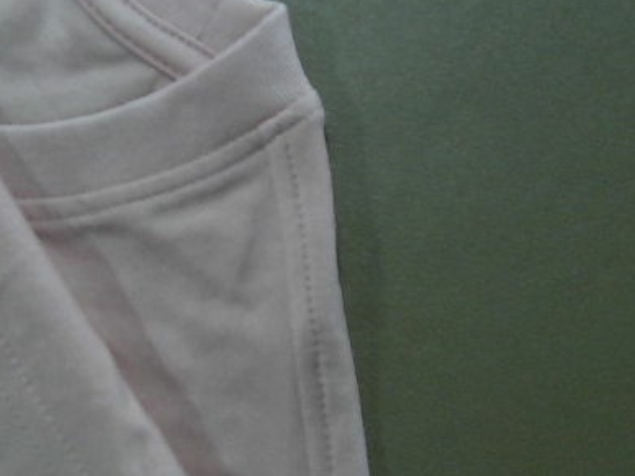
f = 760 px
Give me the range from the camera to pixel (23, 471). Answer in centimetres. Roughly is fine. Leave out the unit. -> 15
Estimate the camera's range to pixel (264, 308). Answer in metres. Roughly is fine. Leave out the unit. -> 0.15
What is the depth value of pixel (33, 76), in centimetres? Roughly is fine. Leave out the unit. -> 16
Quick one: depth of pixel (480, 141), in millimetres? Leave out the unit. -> 158
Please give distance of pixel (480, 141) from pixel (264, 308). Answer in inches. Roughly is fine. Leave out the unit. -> 2
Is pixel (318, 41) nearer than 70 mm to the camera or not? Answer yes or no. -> No
